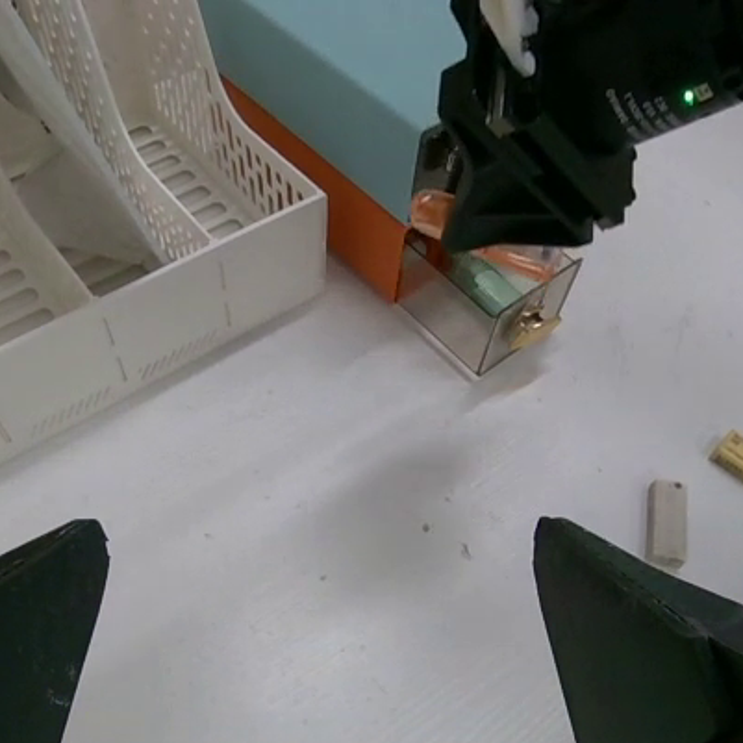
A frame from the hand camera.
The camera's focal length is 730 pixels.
Only counting the approach direction, the small yellow eraser @ (734, 454) is forward of the fingertip plane by 209 mm.
Measured along the approach axis, the fingertips are short of the white eraser block @ (667, 495) by 180 mm.
The sideways correction needed to align the end effector with the small yellow eraser @ (734, 454) is 259 mm to the right.
